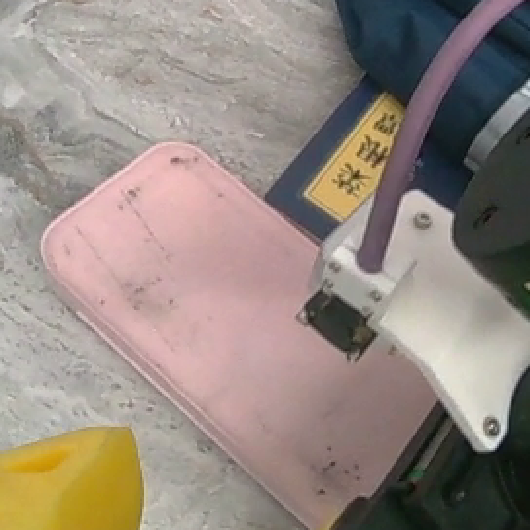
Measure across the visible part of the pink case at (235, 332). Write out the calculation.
Physical span ≈ 9.6 cm
Opposite edges: (172, 400), (315, 247)
Span in pixels = sqrt((315 - 172)^2 + (400 - 247)^2) = 209 px
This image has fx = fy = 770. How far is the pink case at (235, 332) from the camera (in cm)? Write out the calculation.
Distance = focal length * physical span / span in pixels = 770 * 9.6 / 209 = 35.4 cm
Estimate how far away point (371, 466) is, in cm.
32.9
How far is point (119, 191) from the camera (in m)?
0.359
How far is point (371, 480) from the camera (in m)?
0.326
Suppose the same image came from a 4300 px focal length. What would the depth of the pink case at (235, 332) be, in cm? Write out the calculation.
Distance = focal length * physical span / span in pixels = 4300 * 9.6 / 209 = 197.5 cm
